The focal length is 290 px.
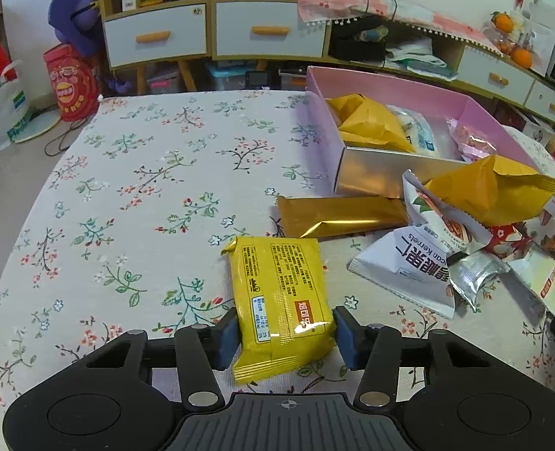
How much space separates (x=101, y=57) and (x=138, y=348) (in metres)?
1.288

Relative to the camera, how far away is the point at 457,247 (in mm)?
148

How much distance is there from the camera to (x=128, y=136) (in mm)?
294

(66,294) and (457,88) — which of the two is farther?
(457,88)

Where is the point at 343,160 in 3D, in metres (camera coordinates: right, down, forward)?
(0.047, -0.047, 0.204)

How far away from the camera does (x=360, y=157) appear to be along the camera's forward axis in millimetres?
201

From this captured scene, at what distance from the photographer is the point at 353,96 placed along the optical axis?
0.265 meters

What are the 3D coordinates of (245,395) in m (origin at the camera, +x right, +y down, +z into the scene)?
(-0.008, 0.040, 0.060)

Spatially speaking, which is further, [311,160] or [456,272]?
[311,160]

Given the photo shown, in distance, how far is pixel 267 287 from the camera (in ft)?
0.471

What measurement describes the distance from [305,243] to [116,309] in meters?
0.127

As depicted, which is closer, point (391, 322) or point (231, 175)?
point (391, 322)

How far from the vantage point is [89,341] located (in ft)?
0.477

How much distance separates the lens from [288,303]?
13.8 centimetres

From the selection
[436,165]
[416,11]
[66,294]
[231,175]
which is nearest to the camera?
[66,294]

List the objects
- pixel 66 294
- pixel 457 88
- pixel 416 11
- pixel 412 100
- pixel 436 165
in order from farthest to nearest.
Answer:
pixel 457 88 > pixel 416 11 > pixel 412 100 > pixel 436 165 > pixel 66 294

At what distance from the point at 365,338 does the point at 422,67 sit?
1.132m

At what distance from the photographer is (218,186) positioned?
0.240m

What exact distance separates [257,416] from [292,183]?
0.208 meters

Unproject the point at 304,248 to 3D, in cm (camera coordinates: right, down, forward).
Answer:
(1.5, 1.3, 16.5)

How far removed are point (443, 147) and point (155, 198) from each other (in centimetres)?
32.1

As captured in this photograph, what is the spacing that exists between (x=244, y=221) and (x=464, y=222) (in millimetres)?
156

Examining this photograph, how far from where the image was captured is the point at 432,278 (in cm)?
15.8
